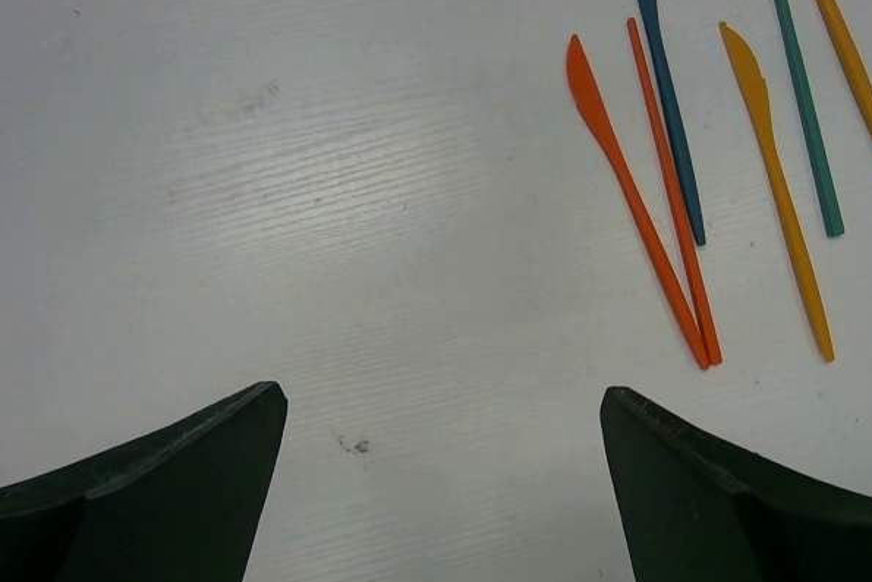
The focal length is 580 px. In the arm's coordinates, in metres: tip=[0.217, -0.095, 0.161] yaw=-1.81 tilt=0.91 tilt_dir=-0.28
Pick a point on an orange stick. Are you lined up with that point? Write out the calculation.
Orange stick: at (584, 88)
Going straight down, the gripper lands at: (437, 373)
Error right in the image ~ 0.075 m
Error up in the image ~ 0.148 m
Image right, in the arm's axes = (cos(yaw), sin(yaw)) = (cos(-1.81), sin(-1.81)) = (-0.237, -0.972)
Image up, in the arm's axes = (-sin(yaw), cos(yaw)) = (0.972, -0.237)
Move = error right * image right + error up * image up = 0.075 * (-0.237, -0.972) + 0.148 * (0.972, -0.237) = (0.126, -0.108) m
New position = tip + move = (0.217, -0.095) + (0.126, -0.108) = (0.343, -0.203) m
Distance to move = sqrt(0.126**2 + (-0.108)**2) = 0.166 m
Lined up (within 0.02 m)? 0.166 >= 0.02, so no
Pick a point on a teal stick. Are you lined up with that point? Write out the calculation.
Teal stick: at (831, 216)
Going straight down, the gripper lands at: (437, 373)
Error right in the image ~ 0.206 m
Error up in the image ~ 0.083 m
Image right, in the arm's axes = (cos(yaw), sin(yaw)) = (cos(-1.81), sin(-1.81)) = (-0.237, -0.972)
Image up, in the arm's axes = (-sin(yaw), cos(yaw)) = (0.972, -0.237)
Move = error right * image right + error up * image up = 0.206 * (-0.237, -0.972) + 0.083 * (0.972, -0.237) = (0.032, -0.220) m
New position = tip + move = (0.217, -0.095) + (0.032, -0.220) = (0.249, -0.315) m
Distance to move = sqrt(0.032**2 + (-0.220)**2) = 0.222 m
Lined up (within 0.02 m)? 0.222 >= 0.02, so no
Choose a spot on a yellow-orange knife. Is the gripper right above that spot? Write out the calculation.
Yellow-orange knife: at (743, 62)
Going straight down, the gripper lands at: (437, 373)
Error right in the image ~ 0.160 m
Error up in the image ~ 0.164 m
Image right, in the arm's axes = (cos(yaw), sin(yaw)) = (cos(-1.81), sin(-1.81)) = (-0.237, -0.972)
Image up, in the arm's axes = (-sin(yaw), cos(yaw)) = (0.972, -0.237)
Move = error right * image right + error up * image up = 0.160 * (-0.237, -0.972) + 0.164 * (0.972, -0.237) = (0.121, -0.194) m
New position = tip + move = (0.217, -0.095) + (0.121, -0.194) = (0.338, -0.289) m
Distance to move = sqrt(0.121**2 + (-0.194)**2) = 0.229 m
Lined up (within 0.02 m)? 0.229 >= 0.02, so no
